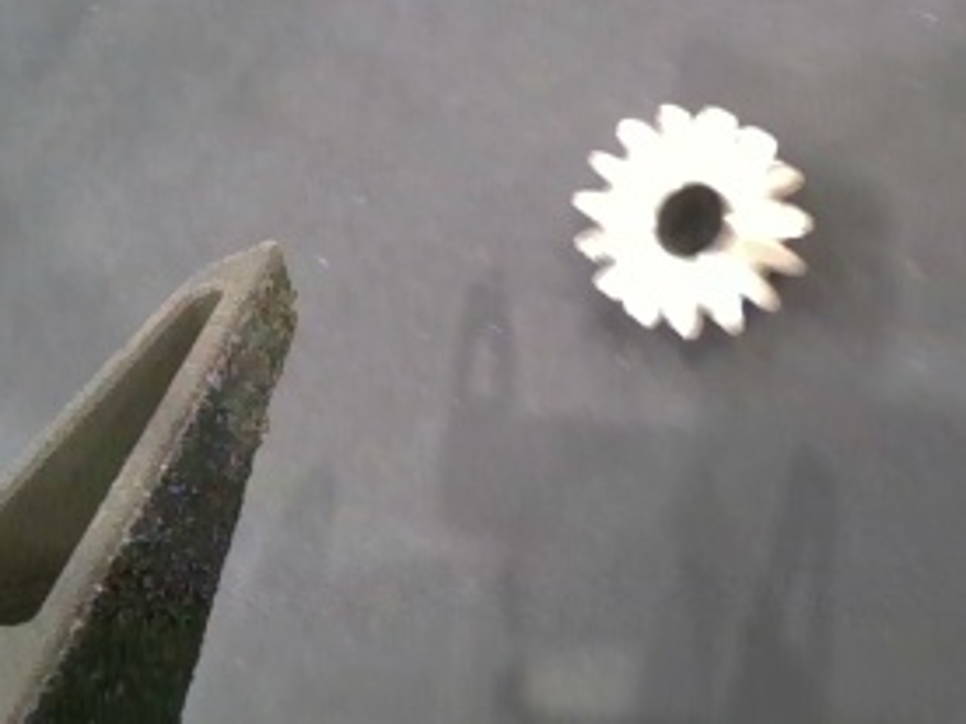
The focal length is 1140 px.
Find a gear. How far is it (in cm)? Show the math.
Location: (691, 236)
Opposite edges: (622, 303), (768, 133)
Span in the image = sqrt((768 - 622)^2 + (303 - 133)^2) = 224 px
True span: about 4.2 cm
Distance from the camera = focal length * true span / span in the image = 1140 * 4.2 / 224 = 21.4 cm
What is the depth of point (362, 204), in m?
0.246
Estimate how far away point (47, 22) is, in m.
0.251
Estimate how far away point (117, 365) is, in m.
0.103
